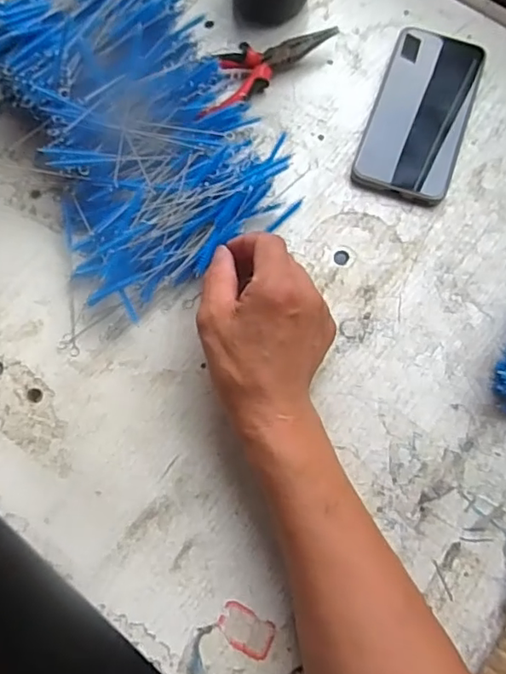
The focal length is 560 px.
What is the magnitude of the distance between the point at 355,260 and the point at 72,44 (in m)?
0.27

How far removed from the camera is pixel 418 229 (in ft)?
1.46

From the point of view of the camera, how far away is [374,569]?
32.7cm

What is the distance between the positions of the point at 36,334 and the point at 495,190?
0.38 metres

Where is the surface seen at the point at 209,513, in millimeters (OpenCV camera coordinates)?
(-29, 120, 386)

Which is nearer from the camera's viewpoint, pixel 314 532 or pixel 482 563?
pixel 314 532

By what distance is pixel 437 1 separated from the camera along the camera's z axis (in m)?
0.51

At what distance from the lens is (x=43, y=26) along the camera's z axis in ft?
1.37

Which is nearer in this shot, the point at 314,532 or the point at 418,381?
the point at 314,532

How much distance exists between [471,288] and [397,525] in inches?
7.32

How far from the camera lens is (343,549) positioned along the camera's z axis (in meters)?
0.33

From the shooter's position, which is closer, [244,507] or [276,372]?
[276,372]

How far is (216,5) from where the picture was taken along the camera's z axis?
1.670 feet

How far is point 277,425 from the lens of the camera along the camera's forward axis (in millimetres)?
345

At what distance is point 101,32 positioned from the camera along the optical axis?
1.366 ft

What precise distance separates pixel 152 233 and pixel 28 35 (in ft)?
0.59

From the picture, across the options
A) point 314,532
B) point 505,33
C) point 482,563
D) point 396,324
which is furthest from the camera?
point 505,33

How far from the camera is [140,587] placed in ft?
1.23

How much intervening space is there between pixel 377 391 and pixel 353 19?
0.35 meters

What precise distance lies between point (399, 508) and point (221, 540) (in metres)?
0.12

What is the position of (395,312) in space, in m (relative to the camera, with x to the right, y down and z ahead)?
(0.108, -0.019, 0.424)

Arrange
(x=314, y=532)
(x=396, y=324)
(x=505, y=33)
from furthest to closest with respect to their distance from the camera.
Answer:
(x=505, y=33) → (x=396, y=324) → (x=314, y=532)

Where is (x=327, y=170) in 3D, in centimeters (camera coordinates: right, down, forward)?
(6.2, -13.9, 45.8)
